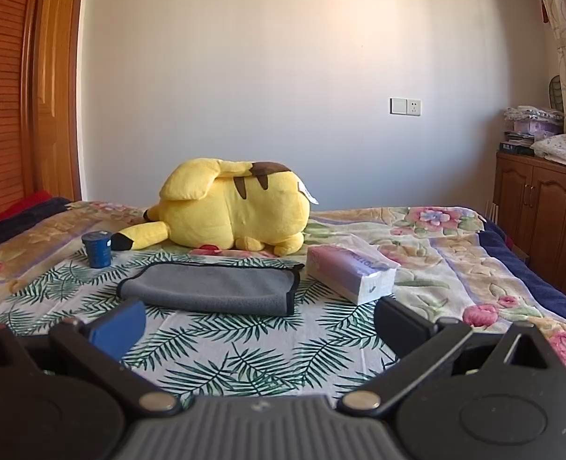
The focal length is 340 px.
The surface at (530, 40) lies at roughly 144.7 centimetres from the camera.
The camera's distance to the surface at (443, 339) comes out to 7.8 centimetres.
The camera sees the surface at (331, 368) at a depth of 40.0 centimetres.
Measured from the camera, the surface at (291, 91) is 172.0 centimetres away.
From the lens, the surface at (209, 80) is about 172.8 centimetres away.
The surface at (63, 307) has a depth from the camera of 48.2 centimetres.
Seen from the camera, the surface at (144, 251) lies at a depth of 76.0 centimetres.
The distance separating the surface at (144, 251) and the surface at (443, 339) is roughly 77.1 centimetres.
